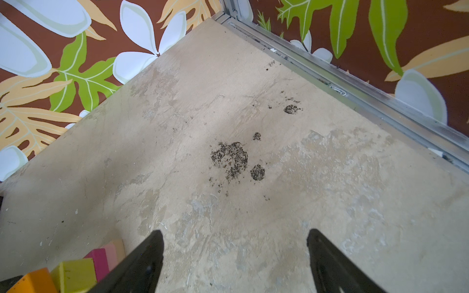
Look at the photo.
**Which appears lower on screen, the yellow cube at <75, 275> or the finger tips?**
the yellow cube at <75, 275>

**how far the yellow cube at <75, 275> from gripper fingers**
~17.3 cm

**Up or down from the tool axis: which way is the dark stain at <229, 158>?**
down

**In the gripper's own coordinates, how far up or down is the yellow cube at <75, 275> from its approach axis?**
down by 8.4 cm

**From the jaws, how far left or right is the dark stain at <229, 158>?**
left by 0.3 cm

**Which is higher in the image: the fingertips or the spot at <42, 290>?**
the fingertips

